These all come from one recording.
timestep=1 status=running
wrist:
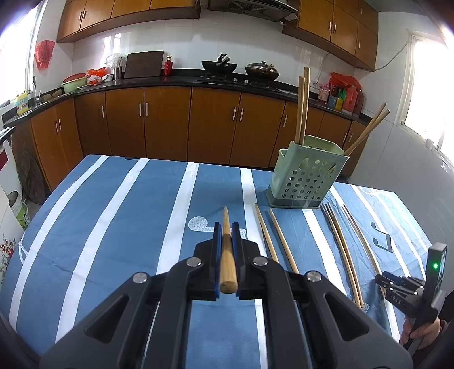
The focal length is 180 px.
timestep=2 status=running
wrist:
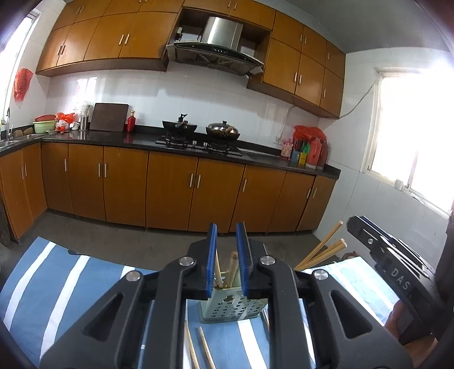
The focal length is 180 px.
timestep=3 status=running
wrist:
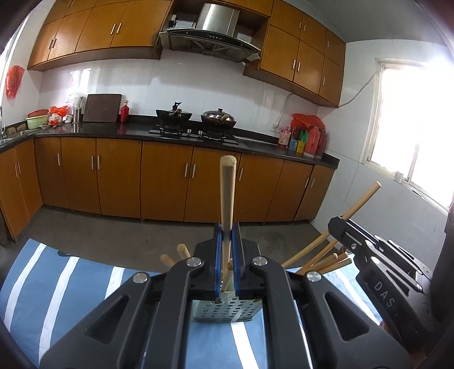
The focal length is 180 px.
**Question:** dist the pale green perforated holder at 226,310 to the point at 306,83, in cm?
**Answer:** 193.5

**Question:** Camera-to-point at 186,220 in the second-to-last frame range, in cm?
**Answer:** 147.9

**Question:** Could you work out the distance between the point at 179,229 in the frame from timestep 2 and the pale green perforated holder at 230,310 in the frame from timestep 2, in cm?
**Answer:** 131.6

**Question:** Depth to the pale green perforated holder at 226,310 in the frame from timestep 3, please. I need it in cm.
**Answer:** 24.8

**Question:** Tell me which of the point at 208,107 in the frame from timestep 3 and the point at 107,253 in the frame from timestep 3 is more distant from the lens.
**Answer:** point at 208,107 in the frame from timestep 3

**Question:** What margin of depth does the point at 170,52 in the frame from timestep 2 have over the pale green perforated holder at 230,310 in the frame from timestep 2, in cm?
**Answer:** 92.2

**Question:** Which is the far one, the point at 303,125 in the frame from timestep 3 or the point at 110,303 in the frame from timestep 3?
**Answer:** point at 303,125 in the frame from timestep 3

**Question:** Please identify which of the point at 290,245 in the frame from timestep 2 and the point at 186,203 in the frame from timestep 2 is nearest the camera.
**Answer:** point at 186,203 in the frame from timestep 2

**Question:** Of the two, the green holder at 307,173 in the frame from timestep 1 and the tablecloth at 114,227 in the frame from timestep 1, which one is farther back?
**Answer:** green holder

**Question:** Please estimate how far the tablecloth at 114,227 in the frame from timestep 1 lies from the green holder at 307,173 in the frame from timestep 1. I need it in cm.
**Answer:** 36.0

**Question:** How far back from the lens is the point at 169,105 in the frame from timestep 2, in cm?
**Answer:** 160.8

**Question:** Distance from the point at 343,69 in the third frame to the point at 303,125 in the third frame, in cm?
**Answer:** 100.0

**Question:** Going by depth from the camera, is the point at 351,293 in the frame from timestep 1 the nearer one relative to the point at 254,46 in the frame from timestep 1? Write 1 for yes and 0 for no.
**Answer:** 1

